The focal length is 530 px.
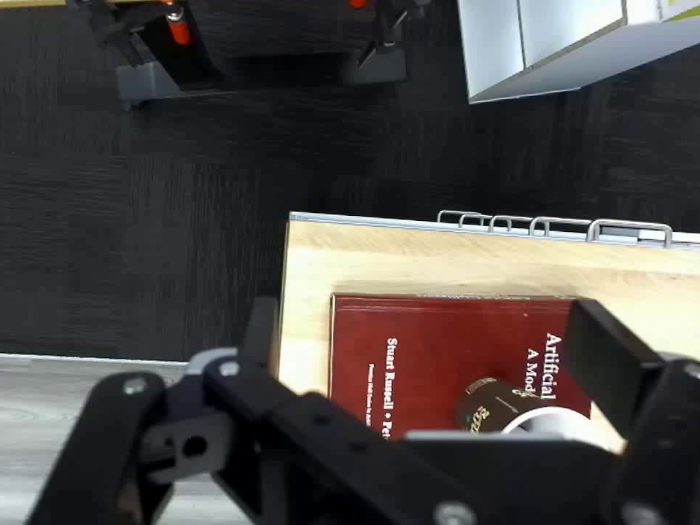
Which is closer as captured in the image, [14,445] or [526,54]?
[526,54]

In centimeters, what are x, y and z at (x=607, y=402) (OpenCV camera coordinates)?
(6.5, 3.6, 13.9)

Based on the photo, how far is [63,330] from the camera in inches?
49.94

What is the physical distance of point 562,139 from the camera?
4.619 ft

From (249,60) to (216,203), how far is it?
34.5 centimetres

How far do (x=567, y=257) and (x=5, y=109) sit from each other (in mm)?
1239

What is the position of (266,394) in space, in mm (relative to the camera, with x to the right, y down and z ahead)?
(-17, 26, 105)

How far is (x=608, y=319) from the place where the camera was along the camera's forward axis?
14.5cm

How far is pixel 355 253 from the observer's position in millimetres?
489

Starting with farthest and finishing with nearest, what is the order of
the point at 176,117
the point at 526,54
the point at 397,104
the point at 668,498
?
the point at 397,104
the point at 176,117
the point at 526,54
the point at 668,498

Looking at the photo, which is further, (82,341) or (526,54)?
(82,341)

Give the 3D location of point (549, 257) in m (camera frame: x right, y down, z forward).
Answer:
(0.188, -0.004, 0.519)

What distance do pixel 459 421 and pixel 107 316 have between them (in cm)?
106.4

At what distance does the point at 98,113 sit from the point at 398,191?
73.6 centimetres

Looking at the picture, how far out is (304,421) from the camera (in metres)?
0.091

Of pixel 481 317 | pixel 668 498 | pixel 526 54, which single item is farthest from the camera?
pixel 526 54

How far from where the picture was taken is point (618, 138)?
1436 millimetres

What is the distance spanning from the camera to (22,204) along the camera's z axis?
1212 mm

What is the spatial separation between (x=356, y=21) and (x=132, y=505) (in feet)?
4.527

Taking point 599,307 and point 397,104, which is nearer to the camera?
point 599,307

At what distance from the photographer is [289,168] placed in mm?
1297

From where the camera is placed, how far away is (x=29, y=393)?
1.279 metres

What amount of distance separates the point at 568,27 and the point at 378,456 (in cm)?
102.0
